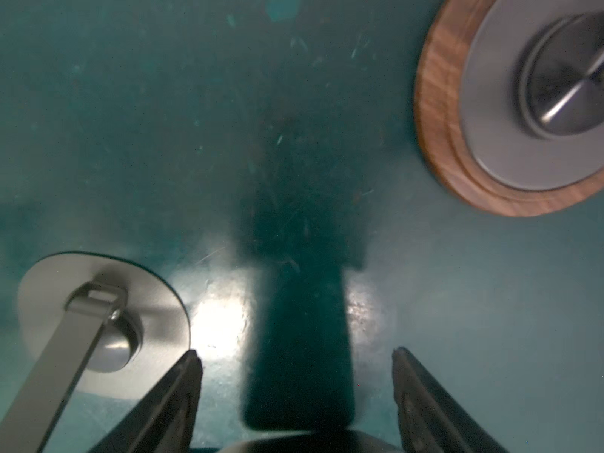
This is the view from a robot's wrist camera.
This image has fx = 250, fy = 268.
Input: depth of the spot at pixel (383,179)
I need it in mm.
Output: 107 millimeters.
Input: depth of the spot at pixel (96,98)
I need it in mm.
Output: 94 millimeters.
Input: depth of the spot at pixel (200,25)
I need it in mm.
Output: 87 millimeters.
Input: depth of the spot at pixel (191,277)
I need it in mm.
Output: 120 millimeters.
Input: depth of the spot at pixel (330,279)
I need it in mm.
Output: 122 millimeters.
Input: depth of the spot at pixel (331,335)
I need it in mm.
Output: 133 millimeters.
